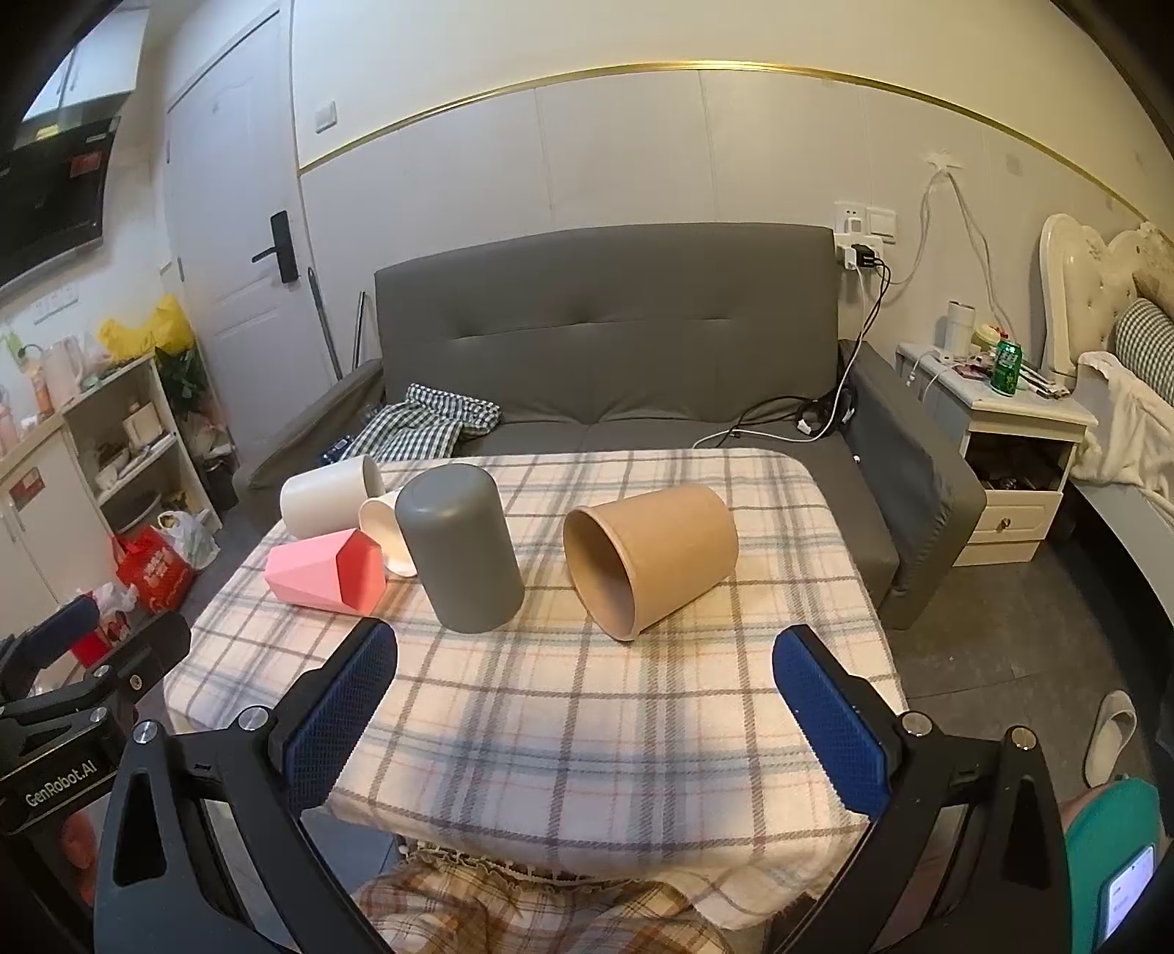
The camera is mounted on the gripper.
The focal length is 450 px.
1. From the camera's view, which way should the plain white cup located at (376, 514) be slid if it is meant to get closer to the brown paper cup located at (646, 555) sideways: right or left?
right
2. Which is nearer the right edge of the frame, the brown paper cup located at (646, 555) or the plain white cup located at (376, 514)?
the brown paper cup
